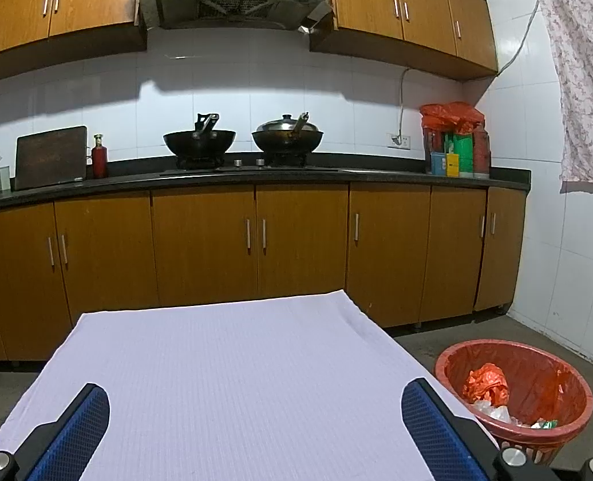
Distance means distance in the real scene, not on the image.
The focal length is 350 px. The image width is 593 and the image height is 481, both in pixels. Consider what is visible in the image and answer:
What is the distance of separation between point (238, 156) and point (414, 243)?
972 millimetres

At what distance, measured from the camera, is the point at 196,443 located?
0.317 meters

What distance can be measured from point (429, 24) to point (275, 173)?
129.0 cm

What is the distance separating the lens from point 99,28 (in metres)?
1.159

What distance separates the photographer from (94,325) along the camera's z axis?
589 millimetres

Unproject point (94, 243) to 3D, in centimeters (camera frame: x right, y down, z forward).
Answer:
(-73.9, -0.4, 114.8)

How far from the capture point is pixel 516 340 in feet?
5.059

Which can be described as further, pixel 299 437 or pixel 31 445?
pixel 299 437

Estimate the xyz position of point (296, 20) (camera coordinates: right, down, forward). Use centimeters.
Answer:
(3.2, -118.5, 162.8)

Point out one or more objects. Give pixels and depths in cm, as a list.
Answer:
- table (234, 369): 47.3 cm

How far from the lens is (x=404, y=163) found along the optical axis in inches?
81.35

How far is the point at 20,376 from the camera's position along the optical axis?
3.598 feet

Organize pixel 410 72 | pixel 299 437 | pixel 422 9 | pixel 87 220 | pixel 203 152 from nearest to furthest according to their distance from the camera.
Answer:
pixel 299 437 < pixel 87 220 < pixel 203 152 < pixel 422 9 < pixel 410 72

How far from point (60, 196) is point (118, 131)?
651 millimetres

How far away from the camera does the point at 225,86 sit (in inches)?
67.39

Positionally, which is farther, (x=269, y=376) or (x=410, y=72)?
(x=410, y=72)

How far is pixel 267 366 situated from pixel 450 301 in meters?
1.448

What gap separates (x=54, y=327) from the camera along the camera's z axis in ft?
3.736
